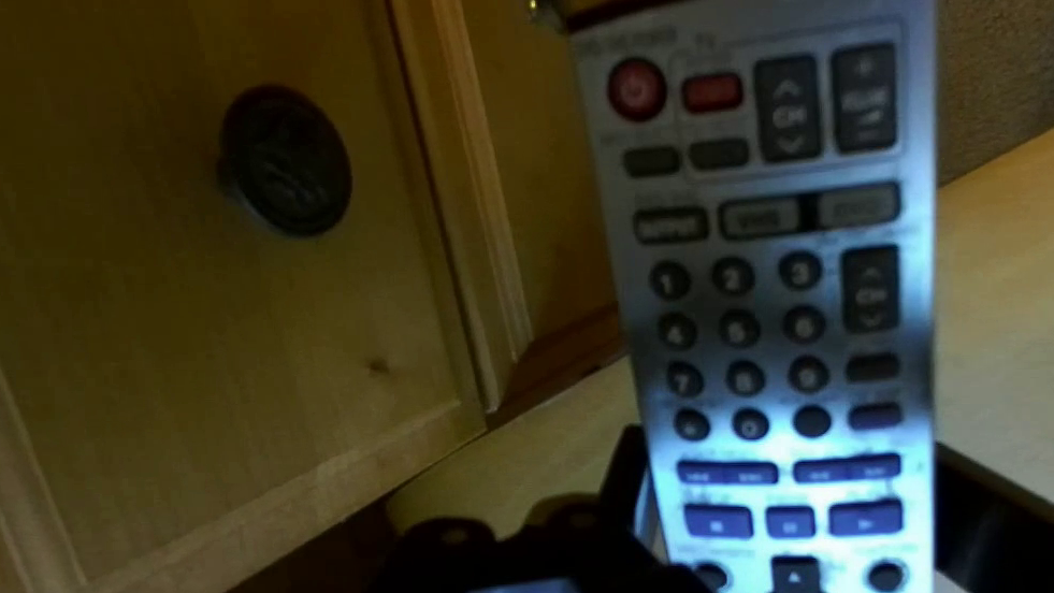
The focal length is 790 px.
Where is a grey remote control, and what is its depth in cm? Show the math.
Position in the image: (779, 317)
Endpoints: (620, 307), (933, 307)
Size in pixels = 933 - 620 = 313 px
Physical size ≈ 4.9 cm
Depth = focal length · physical size / size in pixels = 790 · 4.9 / 313 = 12.4 cm
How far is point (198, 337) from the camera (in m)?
0.174
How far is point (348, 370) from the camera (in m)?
0.213
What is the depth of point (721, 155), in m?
0.115
